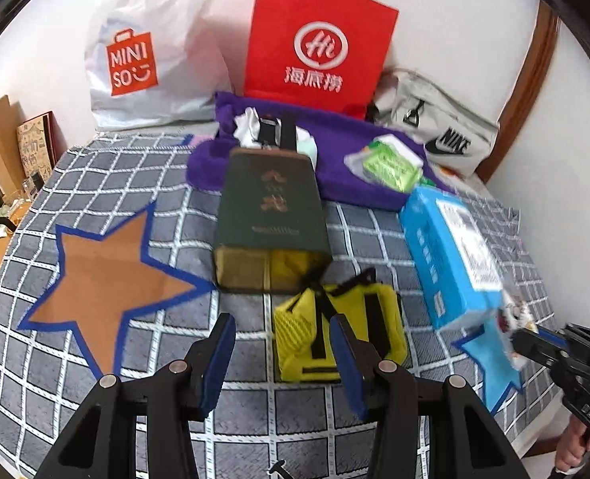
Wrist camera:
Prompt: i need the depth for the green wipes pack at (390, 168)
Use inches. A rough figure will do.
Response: Approximately 12in.

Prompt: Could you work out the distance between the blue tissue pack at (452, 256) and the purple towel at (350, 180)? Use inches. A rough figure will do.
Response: About 5in.

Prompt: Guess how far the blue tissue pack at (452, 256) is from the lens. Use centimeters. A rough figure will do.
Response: 20cm.

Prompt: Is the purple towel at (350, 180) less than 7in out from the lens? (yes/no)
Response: No.

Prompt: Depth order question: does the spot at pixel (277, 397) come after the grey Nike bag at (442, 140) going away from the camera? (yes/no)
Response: No.

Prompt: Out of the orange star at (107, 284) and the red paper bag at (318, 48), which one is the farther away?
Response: The red paper bag sits farther back.

